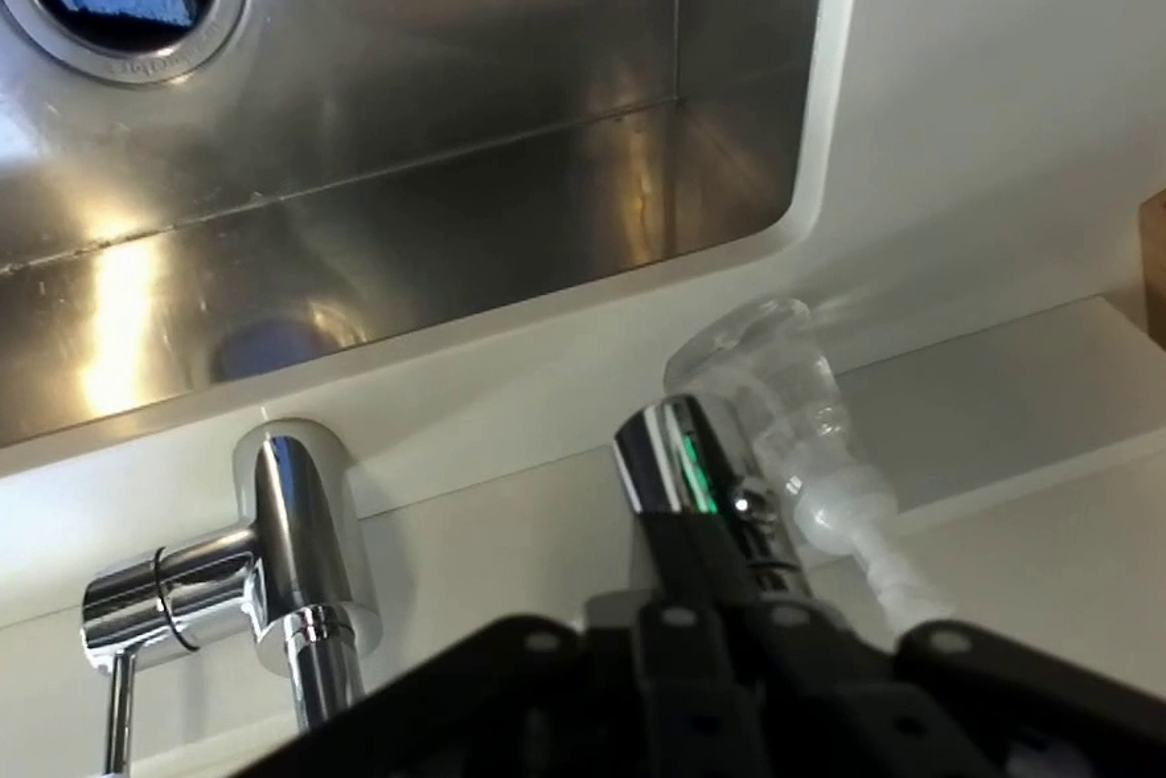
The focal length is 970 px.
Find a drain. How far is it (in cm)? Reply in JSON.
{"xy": [124, 50], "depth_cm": 48.8}
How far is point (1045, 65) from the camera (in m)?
0.44
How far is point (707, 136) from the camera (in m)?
0.58
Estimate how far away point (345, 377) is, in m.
0.45
